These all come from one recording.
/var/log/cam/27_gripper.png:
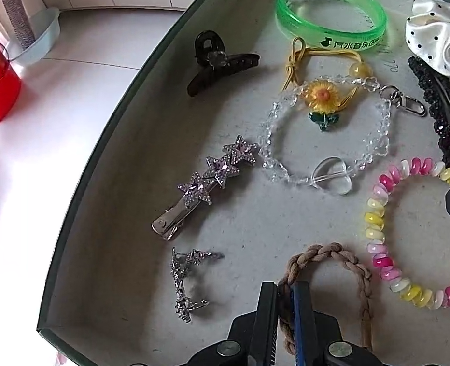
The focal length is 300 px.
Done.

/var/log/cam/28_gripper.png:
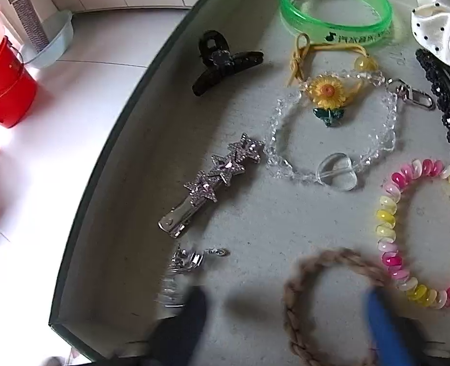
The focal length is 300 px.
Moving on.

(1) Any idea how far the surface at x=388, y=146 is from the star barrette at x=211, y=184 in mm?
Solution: 90
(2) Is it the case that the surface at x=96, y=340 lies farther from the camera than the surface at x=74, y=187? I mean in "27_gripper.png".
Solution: No
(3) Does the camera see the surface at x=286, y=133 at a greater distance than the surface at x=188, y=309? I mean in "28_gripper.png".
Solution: Yes
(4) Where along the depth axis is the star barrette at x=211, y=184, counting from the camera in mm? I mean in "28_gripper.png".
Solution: 139
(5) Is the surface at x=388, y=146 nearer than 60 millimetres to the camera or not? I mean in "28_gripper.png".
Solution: No
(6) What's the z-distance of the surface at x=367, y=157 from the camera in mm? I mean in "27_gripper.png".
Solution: 137
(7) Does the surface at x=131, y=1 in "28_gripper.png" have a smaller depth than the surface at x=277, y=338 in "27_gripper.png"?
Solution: No
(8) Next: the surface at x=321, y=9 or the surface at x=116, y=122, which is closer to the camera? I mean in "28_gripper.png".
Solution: surface at x=116, y=122
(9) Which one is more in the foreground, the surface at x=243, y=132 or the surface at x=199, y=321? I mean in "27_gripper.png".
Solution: surface at x=199, y=321
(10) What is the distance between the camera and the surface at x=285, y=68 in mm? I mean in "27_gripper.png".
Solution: 163
